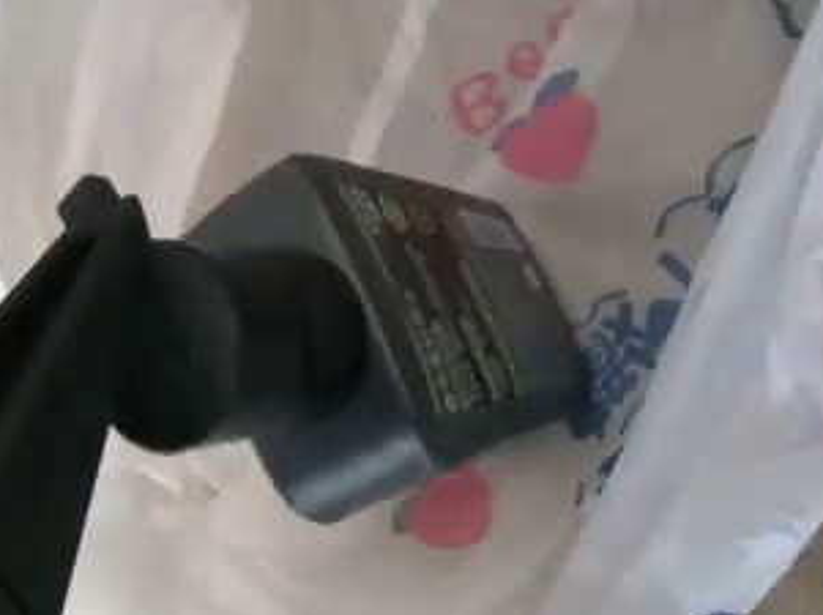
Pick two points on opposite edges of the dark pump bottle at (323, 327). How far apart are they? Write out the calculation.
Physical span ≈ 6.0 cm
Edge pixels: (255, 179), (399, 489)
Apparent span = √((399 − 255)² + (489 − 179)²) = 342 px
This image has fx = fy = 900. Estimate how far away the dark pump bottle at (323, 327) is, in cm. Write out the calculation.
Distance from the camera = focal length × physical span / apparent span = 900 × 6.0 / 342 = 15.8 cm
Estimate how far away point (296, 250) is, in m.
0.154
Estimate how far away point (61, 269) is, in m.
0.104
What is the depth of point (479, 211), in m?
0.219
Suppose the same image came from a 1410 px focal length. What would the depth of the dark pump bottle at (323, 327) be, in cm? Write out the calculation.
Distance from the camera = focal length × physical span / apparent span = 1410 × 6.0 / 342 = 24.7 cm
